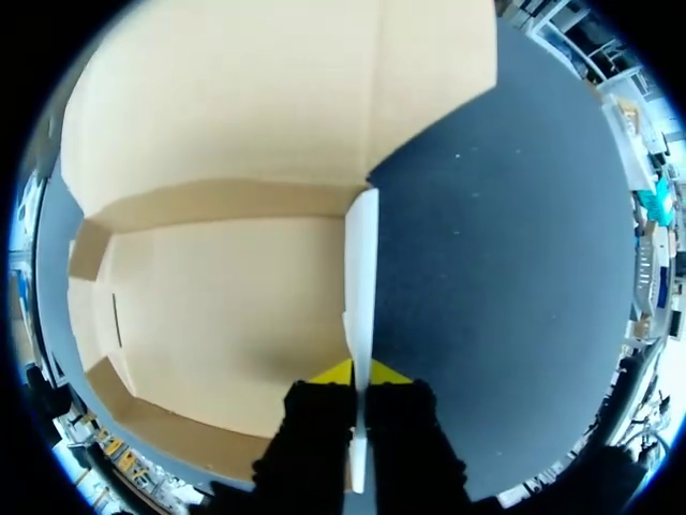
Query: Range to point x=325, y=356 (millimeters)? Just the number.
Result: 108
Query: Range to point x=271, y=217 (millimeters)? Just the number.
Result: 94
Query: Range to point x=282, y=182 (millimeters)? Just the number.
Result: 86
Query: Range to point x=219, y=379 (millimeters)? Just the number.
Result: 104
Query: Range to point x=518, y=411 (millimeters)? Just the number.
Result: 121
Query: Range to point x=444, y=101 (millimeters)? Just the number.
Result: 98
